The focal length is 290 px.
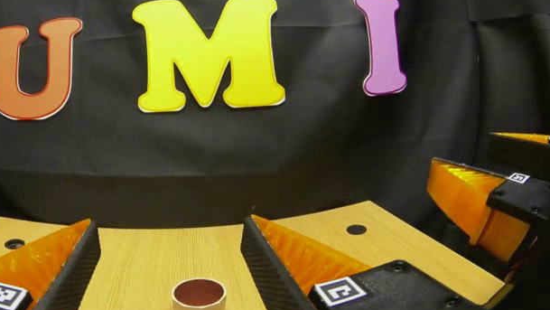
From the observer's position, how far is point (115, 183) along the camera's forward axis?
573 millimetres

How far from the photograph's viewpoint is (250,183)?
2.204 feet

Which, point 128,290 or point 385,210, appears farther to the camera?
point 385,210

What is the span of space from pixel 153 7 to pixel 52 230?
0.659 metres

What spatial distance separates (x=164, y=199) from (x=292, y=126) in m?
0.345

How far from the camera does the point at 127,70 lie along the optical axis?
53.8cm

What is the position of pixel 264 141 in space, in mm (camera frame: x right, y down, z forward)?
(-24, -34, 654)

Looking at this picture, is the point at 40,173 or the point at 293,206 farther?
the point at 293,206

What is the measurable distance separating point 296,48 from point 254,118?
0.211 meters

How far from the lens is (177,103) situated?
0.586 metres

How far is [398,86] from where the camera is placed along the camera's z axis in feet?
2.342

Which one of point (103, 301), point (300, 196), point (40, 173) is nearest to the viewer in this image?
point (103, 301)

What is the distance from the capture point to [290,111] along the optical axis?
2.153ft

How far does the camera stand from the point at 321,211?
771 millimetres

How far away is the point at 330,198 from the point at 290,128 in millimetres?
250

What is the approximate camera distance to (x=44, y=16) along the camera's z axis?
1.436ft

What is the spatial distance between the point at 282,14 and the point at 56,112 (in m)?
0.594

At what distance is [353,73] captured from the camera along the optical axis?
2.205 feet

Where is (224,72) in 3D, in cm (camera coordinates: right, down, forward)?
(-10.6, -20.4, 60.2)

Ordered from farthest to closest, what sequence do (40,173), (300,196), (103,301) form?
(300,196)
(40,173)
(103,301)

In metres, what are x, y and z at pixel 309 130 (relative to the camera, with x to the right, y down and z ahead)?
(0.082, -0.061, 0.677)

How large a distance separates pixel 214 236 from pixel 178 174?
0.184 meters

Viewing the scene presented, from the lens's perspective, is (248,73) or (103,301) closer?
(103,301)
